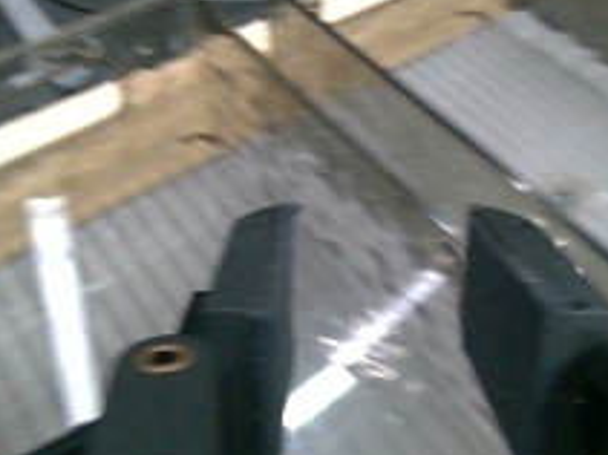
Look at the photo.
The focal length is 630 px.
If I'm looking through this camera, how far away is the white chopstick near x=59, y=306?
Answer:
24.1 centimeters
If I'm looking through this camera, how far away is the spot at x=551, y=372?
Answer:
7.3 centimeters
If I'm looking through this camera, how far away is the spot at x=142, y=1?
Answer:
23.2 centimeters
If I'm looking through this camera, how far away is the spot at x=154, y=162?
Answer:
27.6 centimeters
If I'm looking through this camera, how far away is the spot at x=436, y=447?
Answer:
21.0 centimeters
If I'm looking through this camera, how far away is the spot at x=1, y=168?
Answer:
24.1 centimeters
